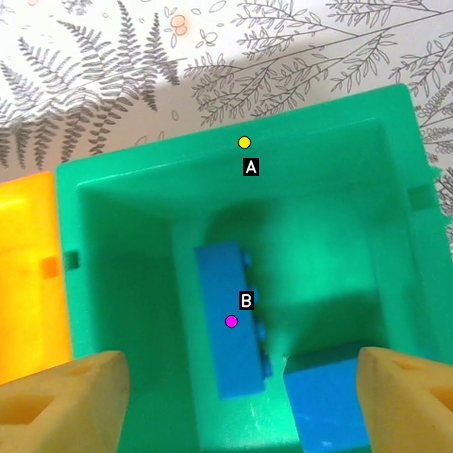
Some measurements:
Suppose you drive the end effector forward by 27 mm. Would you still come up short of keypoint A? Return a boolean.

True

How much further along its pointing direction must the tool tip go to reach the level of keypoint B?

Around 59 mm

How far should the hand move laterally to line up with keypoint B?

Left by 3 mm

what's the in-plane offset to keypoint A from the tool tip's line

Right by 1 mm / up by 47 mm

